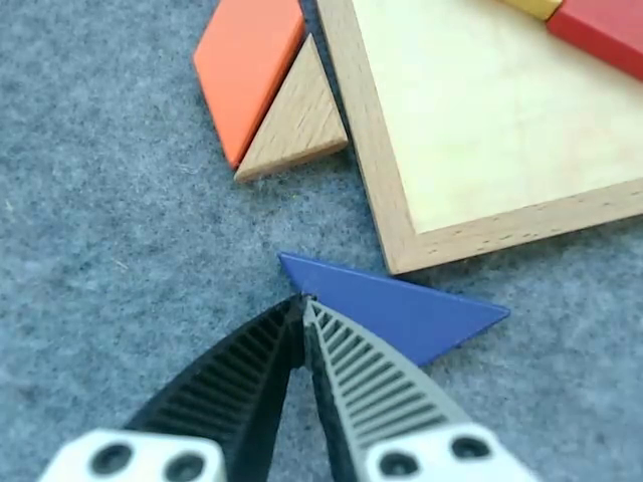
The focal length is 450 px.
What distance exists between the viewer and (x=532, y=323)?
12.8 cm

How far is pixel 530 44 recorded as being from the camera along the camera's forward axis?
132mm

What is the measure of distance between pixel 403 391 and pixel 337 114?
2.98 inches

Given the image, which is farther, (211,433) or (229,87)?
(229,87)

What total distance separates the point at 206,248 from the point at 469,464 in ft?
0.301

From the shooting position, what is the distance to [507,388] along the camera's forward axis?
12.7 cm

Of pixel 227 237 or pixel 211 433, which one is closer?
pixel 211 433

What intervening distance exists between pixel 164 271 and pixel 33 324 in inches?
1.65

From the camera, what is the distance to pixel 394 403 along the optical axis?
8.6 cm

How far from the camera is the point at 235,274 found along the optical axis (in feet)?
0.437

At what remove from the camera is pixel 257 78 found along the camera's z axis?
0.129 metres

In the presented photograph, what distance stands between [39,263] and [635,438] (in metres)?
0.178

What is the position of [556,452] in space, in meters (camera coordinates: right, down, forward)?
(0.065, 0.058, 0.125)

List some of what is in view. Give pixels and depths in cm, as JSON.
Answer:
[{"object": "bare wooden triangle", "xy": [295, 126], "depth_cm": 12.7}, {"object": "orange parallelogram", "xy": [249, 64], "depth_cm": 12.9}, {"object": "dark blue triangle", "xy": [402, 311], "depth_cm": 12.1}]

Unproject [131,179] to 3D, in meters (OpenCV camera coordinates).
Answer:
(-0.057, -0.019, 0.137)

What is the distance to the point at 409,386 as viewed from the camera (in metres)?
0.091

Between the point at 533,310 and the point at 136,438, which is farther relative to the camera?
the point at 533,310

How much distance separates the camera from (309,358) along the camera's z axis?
0.372 ft
